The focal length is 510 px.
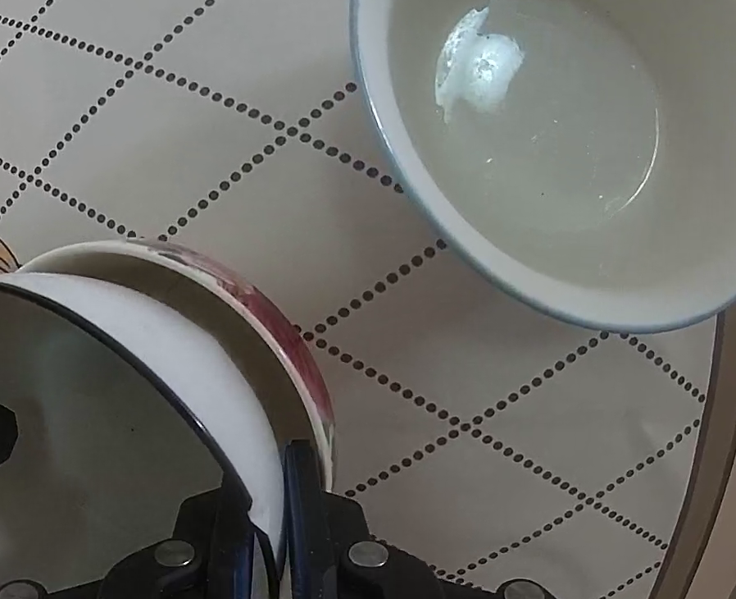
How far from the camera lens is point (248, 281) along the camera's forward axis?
16.3 centimetres

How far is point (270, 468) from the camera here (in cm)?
10.4

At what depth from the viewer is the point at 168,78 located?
151 mm

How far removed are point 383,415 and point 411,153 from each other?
0.326ft

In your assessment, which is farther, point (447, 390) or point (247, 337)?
point (447, 390)

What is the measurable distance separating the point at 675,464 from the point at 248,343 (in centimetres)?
16.8

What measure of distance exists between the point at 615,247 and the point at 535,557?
0.119 m

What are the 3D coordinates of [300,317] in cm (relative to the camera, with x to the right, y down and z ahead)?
(-2.2, 0.6, 16.4)

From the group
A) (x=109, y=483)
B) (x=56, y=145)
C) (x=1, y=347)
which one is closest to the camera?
(x=1, y=347)

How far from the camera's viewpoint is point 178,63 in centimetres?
15.0

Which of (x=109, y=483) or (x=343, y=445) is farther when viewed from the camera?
(x=343, y=445)

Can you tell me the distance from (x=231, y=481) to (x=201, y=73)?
13.0 cm

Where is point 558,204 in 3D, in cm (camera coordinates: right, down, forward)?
(6.2, -3.0, 15.3)

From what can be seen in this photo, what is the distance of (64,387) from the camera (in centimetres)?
12.6

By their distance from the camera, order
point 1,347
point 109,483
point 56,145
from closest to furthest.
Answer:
point 1,347 → point 109,483 → point 56,145

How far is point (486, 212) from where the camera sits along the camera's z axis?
0.155 metres

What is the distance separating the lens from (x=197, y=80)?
0.496 feet

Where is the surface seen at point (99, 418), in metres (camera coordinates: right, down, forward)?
(-0.077, 0.035, 0.130)

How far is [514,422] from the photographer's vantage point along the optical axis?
0.166 meters

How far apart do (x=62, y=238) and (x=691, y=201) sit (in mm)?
225

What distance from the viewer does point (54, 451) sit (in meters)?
0.129

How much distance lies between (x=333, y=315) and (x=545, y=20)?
12.2 cm
